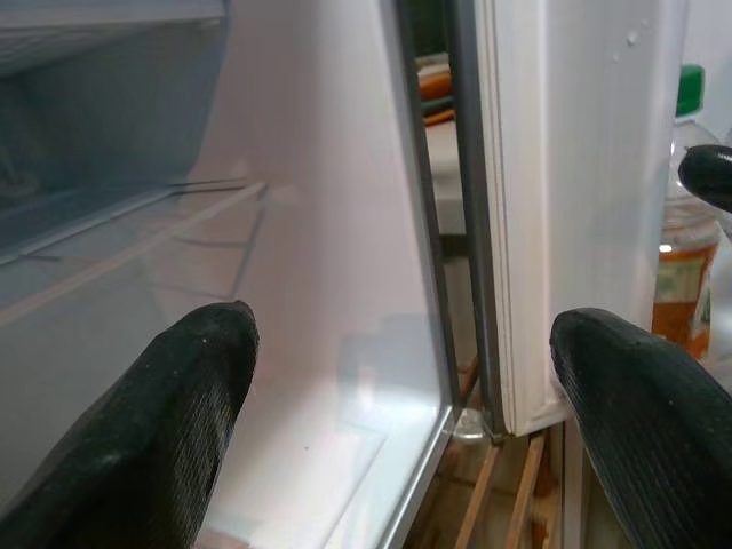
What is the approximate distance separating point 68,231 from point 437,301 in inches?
10.19

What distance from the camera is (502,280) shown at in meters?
0.282

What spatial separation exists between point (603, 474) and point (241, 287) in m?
0.339

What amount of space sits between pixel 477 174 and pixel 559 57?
6.8cm

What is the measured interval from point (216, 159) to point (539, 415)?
0.297 m

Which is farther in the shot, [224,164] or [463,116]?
[224,164]

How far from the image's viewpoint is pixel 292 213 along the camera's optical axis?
12.96 inches

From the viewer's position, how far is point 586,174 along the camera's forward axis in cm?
22.9

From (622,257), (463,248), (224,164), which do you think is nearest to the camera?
(622,257)

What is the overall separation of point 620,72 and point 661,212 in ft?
0.212

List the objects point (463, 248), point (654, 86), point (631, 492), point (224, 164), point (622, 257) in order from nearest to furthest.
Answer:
point (631, 492)
point (654, 86)
point (622, 257)
point (463, 248)
point (224, 164)

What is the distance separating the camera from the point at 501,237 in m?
0.268

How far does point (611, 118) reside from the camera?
208 millimetres

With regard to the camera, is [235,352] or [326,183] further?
[326,183]

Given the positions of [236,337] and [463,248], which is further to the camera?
[463,248]

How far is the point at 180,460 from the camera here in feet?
0.208

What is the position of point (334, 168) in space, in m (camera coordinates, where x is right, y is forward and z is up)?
(-0.023, 0.296, 0.066)

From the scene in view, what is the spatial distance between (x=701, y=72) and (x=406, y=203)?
0.507 ft

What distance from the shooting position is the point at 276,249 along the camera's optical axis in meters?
0.353

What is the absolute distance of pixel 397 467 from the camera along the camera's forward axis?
0.317 metres

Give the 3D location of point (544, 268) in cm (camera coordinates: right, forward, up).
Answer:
(10.3, 27.4, 0.3)

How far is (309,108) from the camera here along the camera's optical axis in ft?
0.928

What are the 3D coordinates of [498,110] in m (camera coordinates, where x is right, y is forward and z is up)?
(0.065, 0.236, 0.083)
